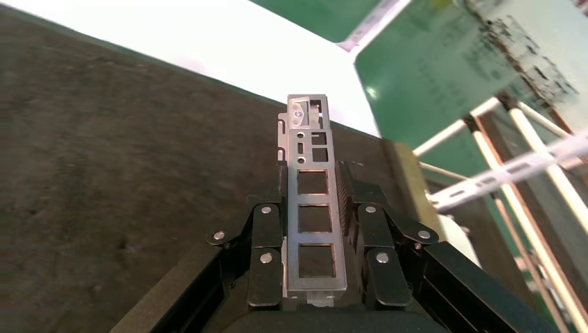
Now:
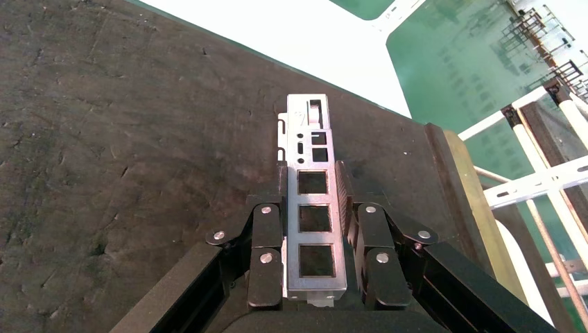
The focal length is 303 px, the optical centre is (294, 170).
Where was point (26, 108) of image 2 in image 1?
[64, 146]
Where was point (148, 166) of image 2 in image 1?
[153, 184]
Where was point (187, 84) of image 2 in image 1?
[178, 119]
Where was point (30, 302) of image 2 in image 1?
[81, 280]
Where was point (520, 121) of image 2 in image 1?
[478, 128]
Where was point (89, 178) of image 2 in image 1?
[111, 195]
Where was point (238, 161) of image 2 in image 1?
[220, 177]
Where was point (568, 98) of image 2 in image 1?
[516, 106]
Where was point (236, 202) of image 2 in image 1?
[220, 209]
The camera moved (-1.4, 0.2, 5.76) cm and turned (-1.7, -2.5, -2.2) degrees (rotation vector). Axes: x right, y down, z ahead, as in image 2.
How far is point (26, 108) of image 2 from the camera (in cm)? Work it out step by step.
In image 1: (64, 146)
Lens distortion: small
Corrected for the turn = (64, 146) rotated by (1.7, 2.5, 2.2) degrees = (85, 129)
Shift in x = 85 - 26 = 59 px
Pixels from centre = 85 - 294 = -209 px
Depth = (focal length * move right - pixels from centre * move ahead) / shift = (303 * (-1.4) - (-209) * 5.76) / 59 = (-424.2 - (-1203.84)) / 59 = 779.64 / 59 = 13.2 cm
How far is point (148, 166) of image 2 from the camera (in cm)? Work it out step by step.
In image 1: (153, 184)
Lens distortion: small
Corrected for the turn = (153, 184) rotated by (1.7, 2.5, 2.2) degrees = (169, 170)
Shift in x = 169 - 148 = 21 px
Pixels from centre = 169 - 294 = -125 px
Depth = (focal length * move right - pixels from centre * move ahead) / shift = (303 * (-1.4) - (-125) * 5.76) / 21 = (-424.2 - (-720)) / 21 = 295.8 / 21 = 14.1 cm
